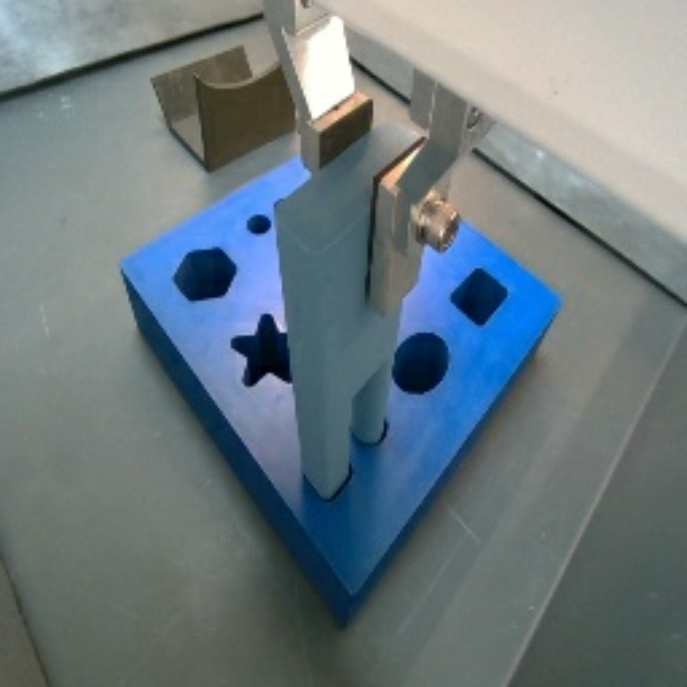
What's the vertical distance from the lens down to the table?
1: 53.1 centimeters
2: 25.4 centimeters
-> 2
